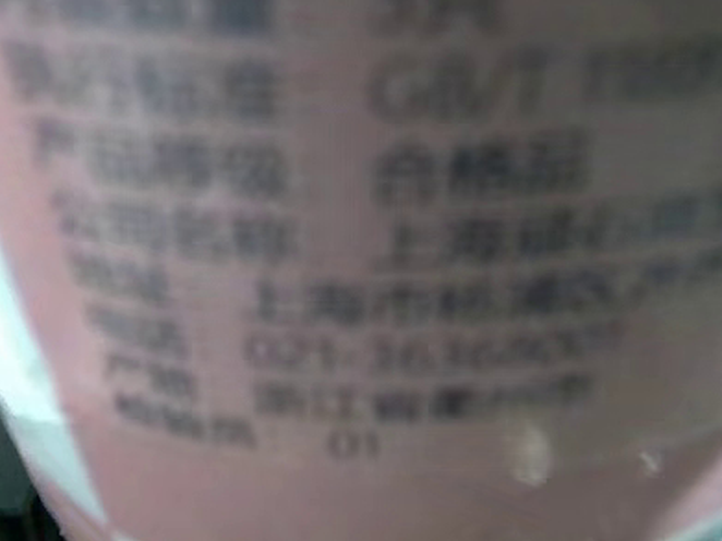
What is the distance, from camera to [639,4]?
43 mm

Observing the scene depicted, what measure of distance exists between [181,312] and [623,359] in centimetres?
3.2

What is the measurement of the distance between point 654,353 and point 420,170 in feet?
0.077

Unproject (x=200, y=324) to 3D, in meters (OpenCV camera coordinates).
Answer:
(-0.011, 0.004, 0.052)

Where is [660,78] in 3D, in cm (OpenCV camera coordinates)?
(1.8, -1.2, 4.5)

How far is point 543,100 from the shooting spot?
45 mm

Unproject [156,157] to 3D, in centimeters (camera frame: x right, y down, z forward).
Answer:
(-1.4, -0.7, 4.7)

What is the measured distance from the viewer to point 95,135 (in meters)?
0.048

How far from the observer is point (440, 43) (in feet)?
0.142

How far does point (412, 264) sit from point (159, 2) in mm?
23

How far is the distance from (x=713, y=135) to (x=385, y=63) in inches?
0.87

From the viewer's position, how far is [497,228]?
0.158 ft

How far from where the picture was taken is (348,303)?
50mm

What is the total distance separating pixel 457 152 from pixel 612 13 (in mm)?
12

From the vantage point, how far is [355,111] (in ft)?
0.147

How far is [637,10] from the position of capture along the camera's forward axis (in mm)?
43

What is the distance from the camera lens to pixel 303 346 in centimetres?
5.1
